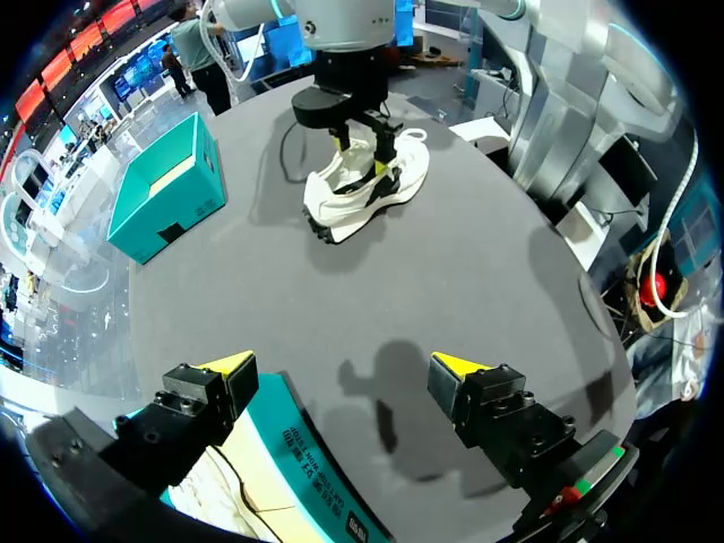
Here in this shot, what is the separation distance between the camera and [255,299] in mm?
388

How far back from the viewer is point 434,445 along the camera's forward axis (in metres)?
0.27

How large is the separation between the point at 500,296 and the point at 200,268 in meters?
0.57

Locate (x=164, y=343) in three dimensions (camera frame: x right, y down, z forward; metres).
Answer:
(-0.392, 0.153, 0.365)

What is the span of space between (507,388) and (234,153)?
2.486 ft

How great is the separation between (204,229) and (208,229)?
15 mm

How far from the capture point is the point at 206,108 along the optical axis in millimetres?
2677

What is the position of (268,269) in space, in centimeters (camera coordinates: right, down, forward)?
(-15.0, 0.0, 40.8)

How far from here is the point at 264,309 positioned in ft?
1.24

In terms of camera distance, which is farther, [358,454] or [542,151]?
[542,151]

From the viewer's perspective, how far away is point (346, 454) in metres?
0.27

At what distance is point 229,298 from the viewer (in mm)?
394

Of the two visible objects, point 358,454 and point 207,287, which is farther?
point 207,287

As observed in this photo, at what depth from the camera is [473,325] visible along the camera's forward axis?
33.4 centimetres

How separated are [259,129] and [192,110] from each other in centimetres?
417.2

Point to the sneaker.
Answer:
(363, 187)

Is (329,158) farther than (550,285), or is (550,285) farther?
(329,158)

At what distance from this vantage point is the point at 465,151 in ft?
1.62
